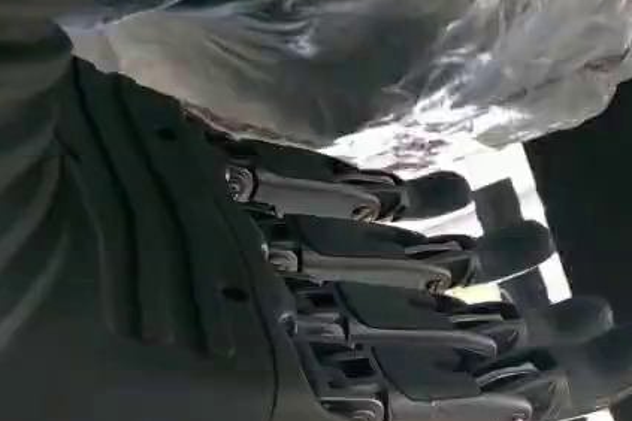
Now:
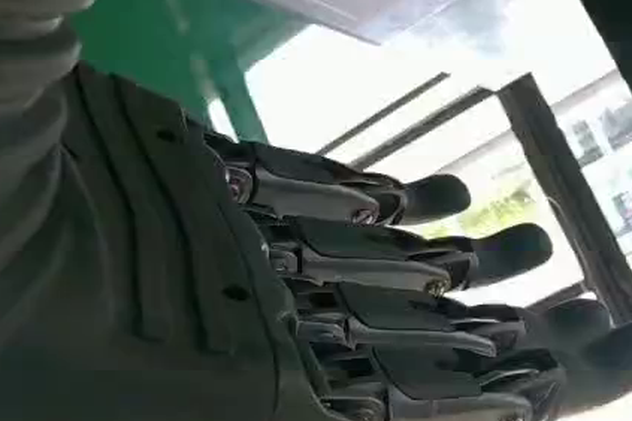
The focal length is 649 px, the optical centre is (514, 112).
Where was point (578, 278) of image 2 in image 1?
hidden
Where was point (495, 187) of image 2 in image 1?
hidden
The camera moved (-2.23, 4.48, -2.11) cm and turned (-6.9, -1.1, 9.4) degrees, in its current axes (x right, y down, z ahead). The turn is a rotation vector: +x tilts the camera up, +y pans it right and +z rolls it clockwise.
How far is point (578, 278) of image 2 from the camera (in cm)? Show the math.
Same point in image 1: hidden, so can't triangulate
Depth by eye ≈ 252.4 cm
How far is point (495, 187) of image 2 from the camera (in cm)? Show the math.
Same point in image 1: hidden, so can't triangulate
Depth by eye ≈ 262.6 cm
